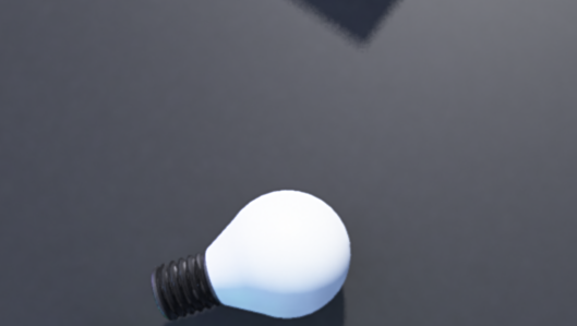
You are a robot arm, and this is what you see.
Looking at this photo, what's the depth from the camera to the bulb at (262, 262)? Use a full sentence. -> Seen from the camera, the bulb at (262, 262) lies at a depth of 14.9 centimetres.
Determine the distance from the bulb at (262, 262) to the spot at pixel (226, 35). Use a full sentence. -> The straight-line distance between the bulb at (262, 262) and the spot at pixel (226, 35) is 7.2 centimetres.
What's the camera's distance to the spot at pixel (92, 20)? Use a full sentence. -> The estimated depth of the spot at pixel (92, 20) from the camera is 20.1 centimetres.
